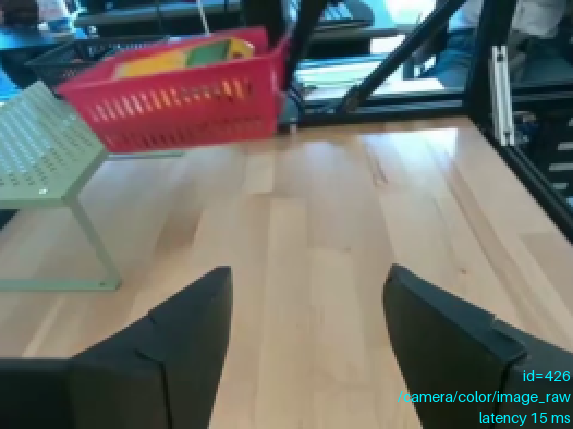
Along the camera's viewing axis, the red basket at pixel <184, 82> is 24.3 cm out.
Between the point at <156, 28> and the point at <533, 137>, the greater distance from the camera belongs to the point at <156, 28>.
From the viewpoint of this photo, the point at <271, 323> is 37.6 cm away.
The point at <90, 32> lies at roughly 97.9 cm from the camera.
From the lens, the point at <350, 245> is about 45.0 cm away.
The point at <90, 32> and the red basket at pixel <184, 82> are 94.4 cm apart.
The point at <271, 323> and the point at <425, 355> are 30.6 cm apart.
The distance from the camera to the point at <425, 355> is 8.2 cm.
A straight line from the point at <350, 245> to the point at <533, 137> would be 46.7 cm long.
